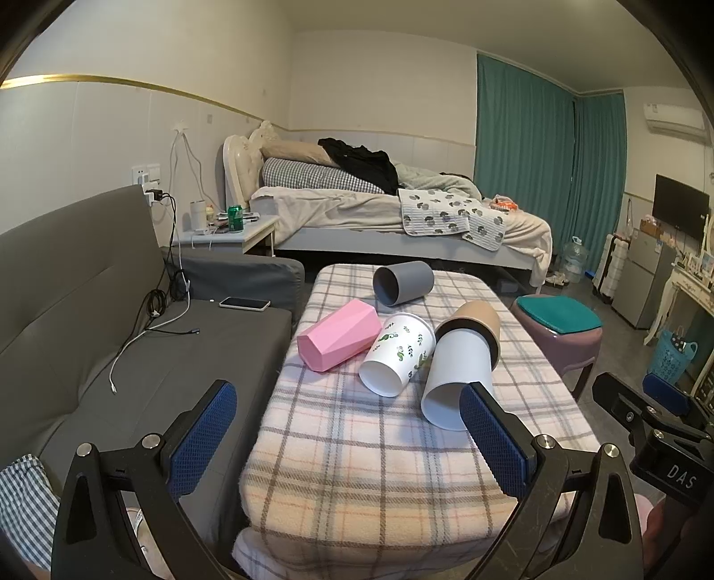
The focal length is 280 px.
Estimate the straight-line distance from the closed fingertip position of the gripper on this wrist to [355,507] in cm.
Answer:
13.7

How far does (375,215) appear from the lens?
1.50 meters

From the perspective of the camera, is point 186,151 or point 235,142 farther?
point 235,142

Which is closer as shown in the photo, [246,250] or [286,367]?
[286,367]

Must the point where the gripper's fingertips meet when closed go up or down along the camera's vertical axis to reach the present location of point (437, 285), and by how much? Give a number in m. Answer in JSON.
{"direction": "up", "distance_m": 0.077}

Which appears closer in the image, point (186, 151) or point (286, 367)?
point (286, 367)

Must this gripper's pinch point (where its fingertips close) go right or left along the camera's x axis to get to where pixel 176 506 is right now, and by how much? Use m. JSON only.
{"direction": "left", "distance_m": 0.038}

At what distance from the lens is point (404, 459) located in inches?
8.69

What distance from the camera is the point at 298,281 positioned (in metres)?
0.87

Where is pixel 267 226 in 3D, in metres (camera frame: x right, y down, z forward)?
(-0.389, -0.384, 1.268)

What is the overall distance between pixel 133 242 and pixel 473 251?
167.8 cm

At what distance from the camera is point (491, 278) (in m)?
1.88

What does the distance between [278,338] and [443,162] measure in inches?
109.85

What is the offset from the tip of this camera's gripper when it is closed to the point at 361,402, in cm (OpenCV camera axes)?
(1.6, 7.1, 15.6)

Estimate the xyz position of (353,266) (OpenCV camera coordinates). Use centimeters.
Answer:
(1.5, -9.3, 65.6)

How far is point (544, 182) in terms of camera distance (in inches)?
100.43

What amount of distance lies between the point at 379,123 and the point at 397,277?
2.77 metres

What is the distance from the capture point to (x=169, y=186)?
94.6 cm

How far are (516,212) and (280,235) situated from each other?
5.121ft

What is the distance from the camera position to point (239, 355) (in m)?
0.64

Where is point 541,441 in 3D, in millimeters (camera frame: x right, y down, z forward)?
(60, 42, 61)

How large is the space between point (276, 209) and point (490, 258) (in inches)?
52.02

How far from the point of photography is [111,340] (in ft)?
1.81

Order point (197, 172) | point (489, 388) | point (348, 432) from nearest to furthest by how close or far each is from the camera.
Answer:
point (489, 388) → point (348, 432) → point (197, 172)

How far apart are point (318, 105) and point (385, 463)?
10.408ft

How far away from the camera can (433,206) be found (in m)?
1.46

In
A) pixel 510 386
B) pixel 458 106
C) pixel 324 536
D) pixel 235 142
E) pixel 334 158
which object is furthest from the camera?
pixel 458 106
